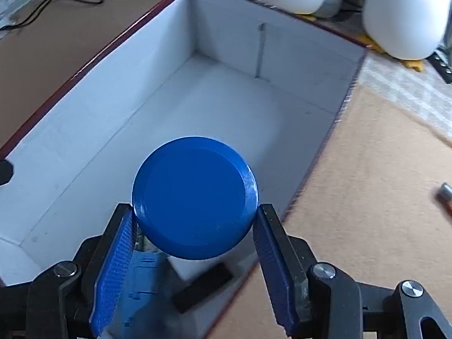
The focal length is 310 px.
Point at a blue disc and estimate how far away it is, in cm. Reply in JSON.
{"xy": [193, 194], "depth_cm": 11.6}
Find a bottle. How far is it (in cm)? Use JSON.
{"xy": [450, 196], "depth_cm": 22.8}
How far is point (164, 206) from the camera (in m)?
0.115
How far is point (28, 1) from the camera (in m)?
0.501
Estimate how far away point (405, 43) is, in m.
0.311
